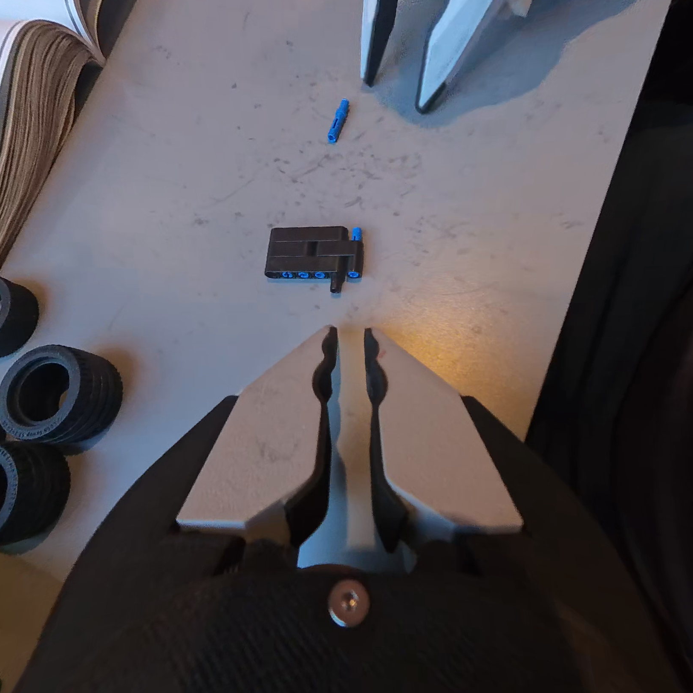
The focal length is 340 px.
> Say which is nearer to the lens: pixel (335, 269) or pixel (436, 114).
pixel (335, 269)
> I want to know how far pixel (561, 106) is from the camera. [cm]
17.2 cm
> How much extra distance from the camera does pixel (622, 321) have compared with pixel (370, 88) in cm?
3.0 cm
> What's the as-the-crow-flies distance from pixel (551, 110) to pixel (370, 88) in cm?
9.4 cm
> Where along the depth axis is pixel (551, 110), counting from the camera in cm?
17.2 cm
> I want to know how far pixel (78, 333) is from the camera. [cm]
18.3 cm
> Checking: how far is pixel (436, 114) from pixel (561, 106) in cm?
6.0 cm
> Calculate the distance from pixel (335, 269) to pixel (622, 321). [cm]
20.1 cm
